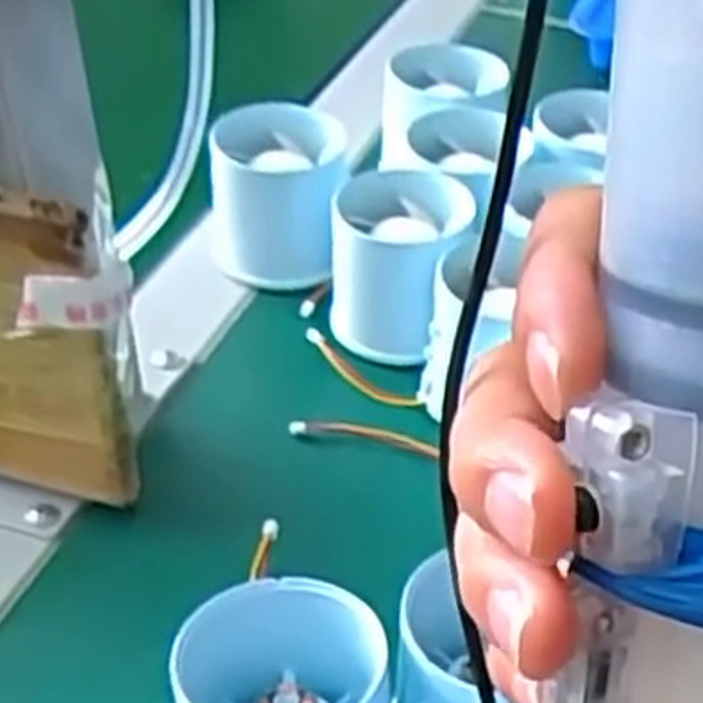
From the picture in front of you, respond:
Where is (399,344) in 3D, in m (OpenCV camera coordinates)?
(0.018, -0.002, 0.458)

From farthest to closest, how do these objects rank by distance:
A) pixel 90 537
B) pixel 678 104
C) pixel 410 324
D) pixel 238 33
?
pixel 238 33
pixel 410 324
pixel 90 537
pixel 678 104

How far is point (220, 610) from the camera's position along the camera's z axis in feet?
1.014

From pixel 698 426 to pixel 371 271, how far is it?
0.280 metres

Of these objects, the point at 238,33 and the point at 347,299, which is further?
the point at 238,33

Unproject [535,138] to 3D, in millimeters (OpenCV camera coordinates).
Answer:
(73, -82, 491)

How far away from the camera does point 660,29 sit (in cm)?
16.5

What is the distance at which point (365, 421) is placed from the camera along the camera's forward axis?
43.7 cm

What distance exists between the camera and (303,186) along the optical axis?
48.0cm

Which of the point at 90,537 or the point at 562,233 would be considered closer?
the point at 562,233

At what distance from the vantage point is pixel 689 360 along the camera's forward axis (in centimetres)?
17.0

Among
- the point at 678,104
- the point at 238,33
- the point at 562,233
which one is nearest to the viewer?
the point at 678,104

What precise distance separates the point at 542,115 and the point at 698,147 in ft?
1.168

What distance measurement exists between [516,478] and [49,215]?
0.204m

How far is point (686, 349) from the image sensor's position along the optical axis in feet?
0.557

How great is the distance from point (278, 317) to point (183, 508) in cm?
11.2

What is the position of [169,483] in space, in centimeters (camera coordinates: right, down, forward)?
(-6.0, 4.5, 41.4)

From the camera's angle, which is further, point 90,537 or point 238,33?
point 238,33

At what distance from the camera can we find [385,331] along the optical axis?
0.457 metres

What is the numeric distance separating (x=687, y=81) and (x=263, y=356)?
322 millimetres

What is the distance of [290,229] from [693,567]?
0.332 metres

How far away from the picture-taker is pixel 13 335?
36.9 centimetres

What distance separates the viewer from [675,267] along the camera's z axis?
0.170m
